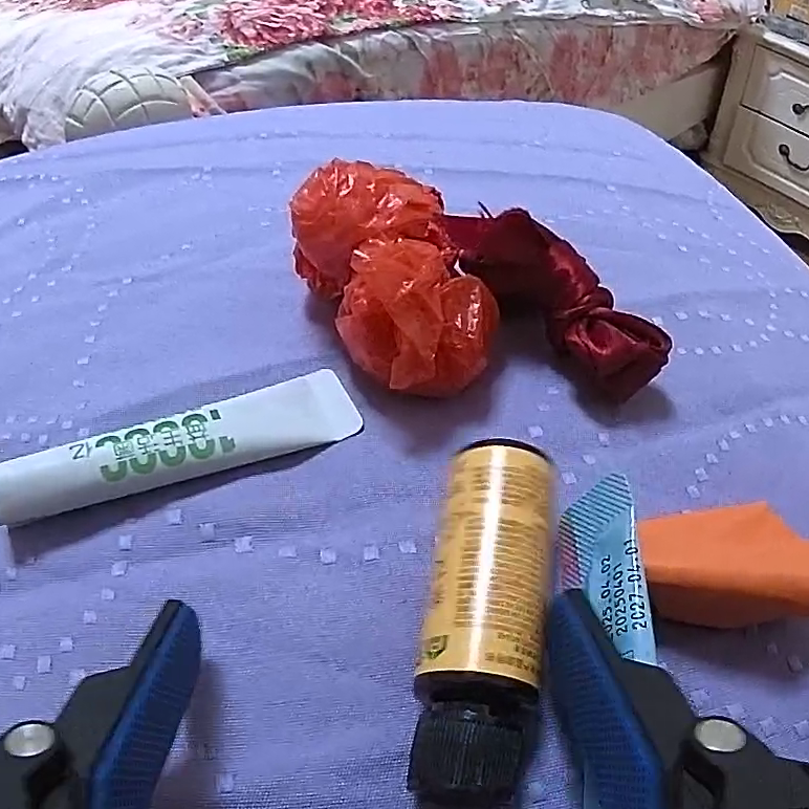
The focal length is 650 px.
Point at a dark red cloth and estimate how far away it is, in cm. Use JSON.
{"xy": [518, 257], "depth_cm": 17.1}
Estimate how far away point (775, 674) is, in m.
0.118
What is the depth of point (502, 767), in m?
0.096
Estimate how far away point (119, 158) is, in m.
0.270
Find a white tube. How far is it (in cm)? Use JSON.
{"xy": [302, 413], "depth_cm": 16.1}
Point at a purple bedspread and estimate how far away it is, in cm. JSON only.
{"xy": [23, 285], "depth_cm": 20.6}
